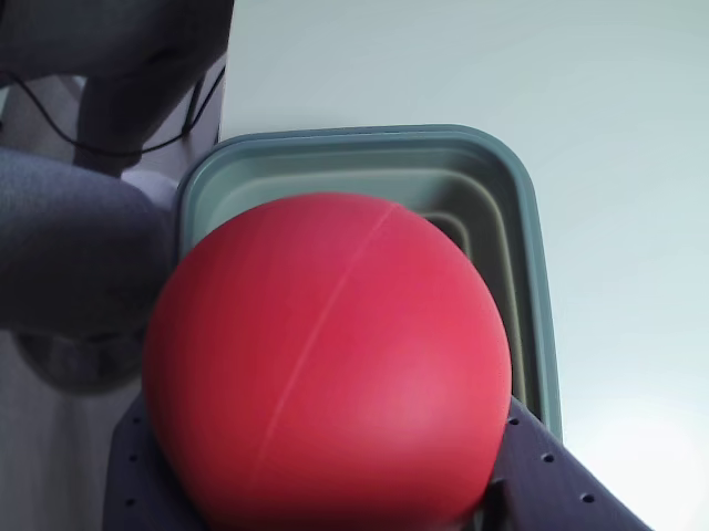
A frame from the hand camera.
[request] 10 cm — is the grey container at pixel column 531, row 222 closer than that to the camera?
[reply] No.
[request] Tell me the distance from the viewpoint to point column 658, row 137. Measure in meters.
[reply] 0.301 m.
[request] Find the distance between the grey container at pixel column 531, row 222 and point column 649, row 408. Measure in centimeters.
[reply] 11.4 cm.
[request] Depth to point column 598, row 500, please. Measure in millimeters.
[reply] 81 mm.
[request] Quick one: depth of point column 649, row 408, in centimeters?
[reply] 24.7 cm.
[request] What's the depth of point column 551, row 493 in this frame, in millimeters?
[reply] 84 mm.
